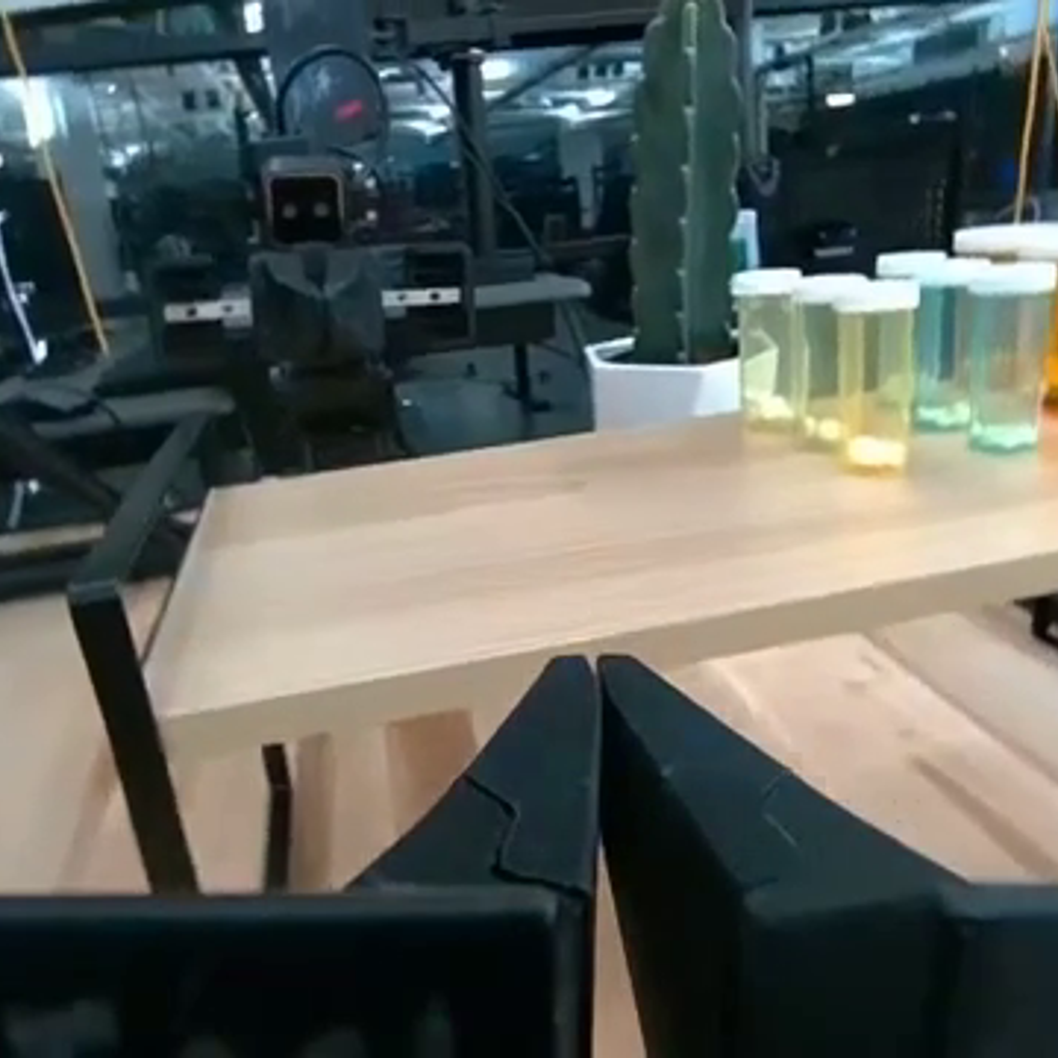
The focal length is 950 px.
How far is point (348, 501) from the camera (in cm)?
35.6
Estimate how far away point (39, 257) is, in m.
3.486
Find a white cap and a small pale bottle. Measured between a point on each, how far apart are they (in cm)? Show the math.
White cap: at (768, 280), depth ≈ 37.1 cm
Small pale bottle: at (871, 307), depth ≈ 30.3 cm
Difference in the image plane ≈ 3.0 cm
Depth difference = 37.1 − 30.3 = 6.8 cm
Total distance = √(difference in the image plane² + depth difference²) = √(3.0² + 6.8²) = 7.4 cm
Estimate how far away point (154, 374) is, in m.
1.175
